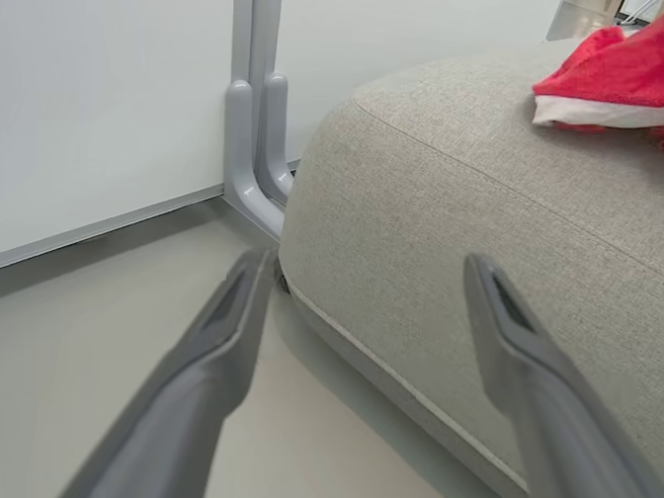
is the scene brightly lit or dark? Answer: fairly bright, even light
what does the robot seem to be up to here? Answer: it might be going to pick up the red and white fabric item, though the gripper isn't holding anything yet.
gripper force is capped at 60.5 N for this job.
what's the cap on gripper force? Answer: the gripper force is capped at 60.5 N.
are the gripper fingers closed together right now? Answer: no, they're open
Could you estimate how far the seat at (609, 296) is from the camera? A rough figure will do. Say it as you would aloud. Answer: Thirty-one centimetres.
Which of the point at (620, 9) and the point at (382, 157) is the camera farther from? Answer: The point at (620, 9).
